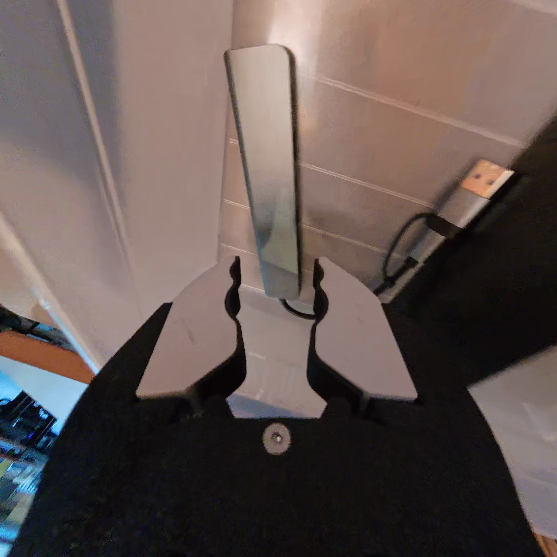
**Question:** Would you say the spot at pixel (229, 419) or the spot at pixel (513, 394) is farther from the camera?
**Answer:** spot at pixel (513, 394)

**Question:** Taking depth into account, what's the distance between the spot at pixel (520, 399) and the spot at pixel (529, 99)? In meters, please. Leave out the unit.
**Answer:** 0.214

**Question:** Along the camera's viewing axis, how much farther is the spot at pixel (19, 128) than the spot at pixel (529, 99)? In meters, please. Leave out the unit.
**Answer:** 0.049

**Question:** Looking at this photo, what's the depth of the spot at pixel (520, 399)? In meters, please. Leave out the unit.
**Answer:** 0.186

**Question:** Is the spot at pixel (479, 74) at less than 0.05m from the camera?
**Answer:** Nope

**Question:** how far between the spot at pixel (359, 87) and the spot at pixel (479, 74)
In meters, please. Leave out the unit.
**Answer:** 0.044

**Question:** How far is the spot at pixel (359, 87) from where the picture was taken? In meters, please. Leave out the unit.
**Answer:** 0.099

